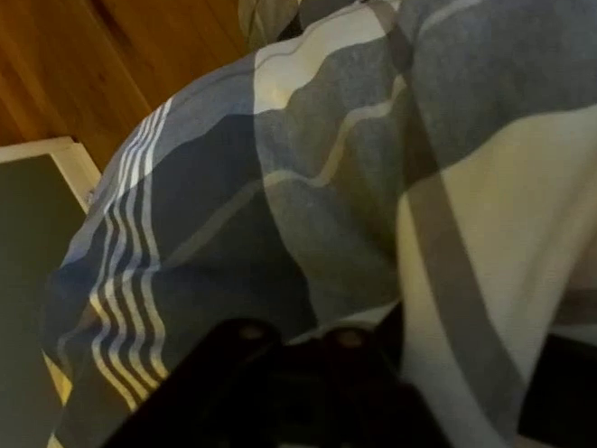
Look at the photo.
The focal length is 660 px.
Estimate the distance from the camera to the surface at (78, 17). 1.81m
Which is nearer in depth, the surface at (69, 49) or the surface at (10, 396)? the surface at (10, 396)
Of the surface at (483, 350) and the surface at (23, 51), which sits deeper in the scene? the surface at (23, 51)
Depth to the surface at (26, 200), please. 1.70m
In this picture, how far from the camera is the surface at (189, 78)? 1.64m
